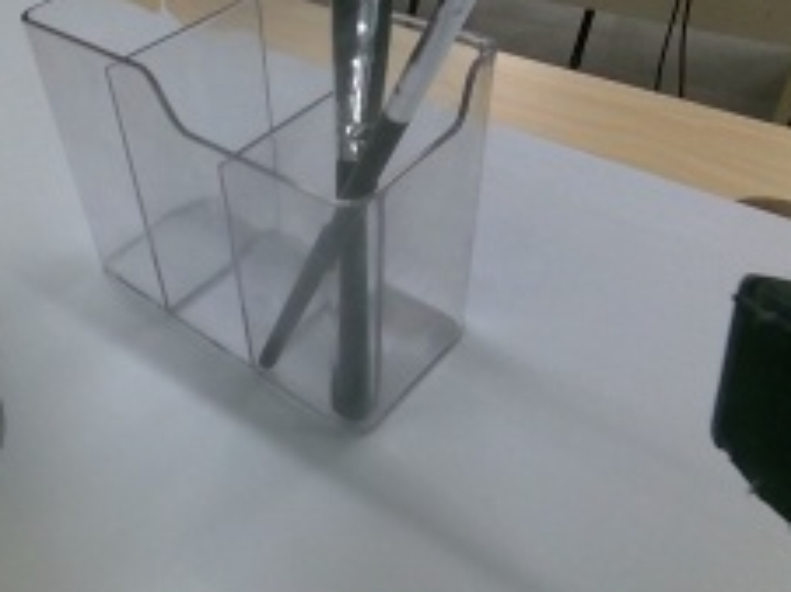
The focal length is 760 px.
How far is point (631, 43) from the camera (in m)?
1.76
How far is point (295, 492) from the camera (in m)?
0.21
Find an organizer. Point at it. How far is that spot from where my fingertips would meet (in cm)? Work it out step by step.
Where the fingertips would meet: pixel (346, 294), depth ≈ 11.2 cm
Organizer: pixel (180, 47), depth ≈ 21.9 cm
Forward = object depth - fingertip depth = 21.9 - 11.2 = 10.7 cm
Right of the fingertips ≈ -3.9 cm
Down from the fingertips ≈ -6.5 cm
Distance = sqrt(forward^2 + right^2 + down^2) = sqrt(10.7^2 + (-3.9)^2 + (-6.5)^2) = 13.1 cm
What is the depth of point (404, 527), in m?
0.20
